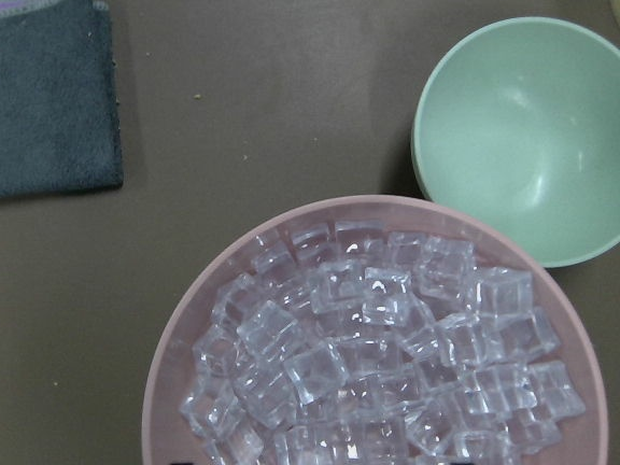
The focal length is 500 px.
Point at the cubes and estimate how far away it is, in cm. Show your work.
Location: (362, 357)
Edge pixels: (194, 342), (559, 342)
Apparent span = 559 − 194 = 365 px
True span ≈ 17.0 cm
Distance = focal length × true span / apparent span = 500 × 17.0 / 365 = 23.3 cm
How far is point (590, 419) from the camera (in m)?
0.219
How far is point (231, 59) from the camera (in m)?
0.321
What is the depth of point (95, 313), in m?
0.308
